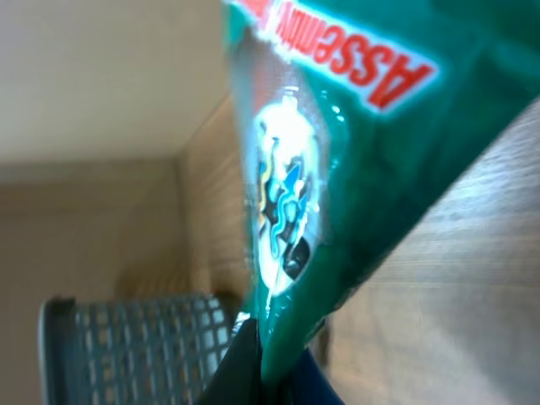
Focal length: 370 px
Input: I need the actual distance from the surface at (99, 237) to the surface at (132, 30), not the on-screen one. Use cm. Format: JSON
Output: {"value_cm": 58.8}
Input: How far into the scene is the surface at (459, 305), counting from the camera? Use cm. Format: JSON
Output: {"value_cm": 24.3}
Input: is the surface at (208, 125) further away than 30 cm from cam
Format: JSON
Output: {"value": true}
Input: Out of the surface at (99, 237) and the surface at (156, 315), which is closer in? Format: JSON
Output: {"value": "surface at (156, 315)"}
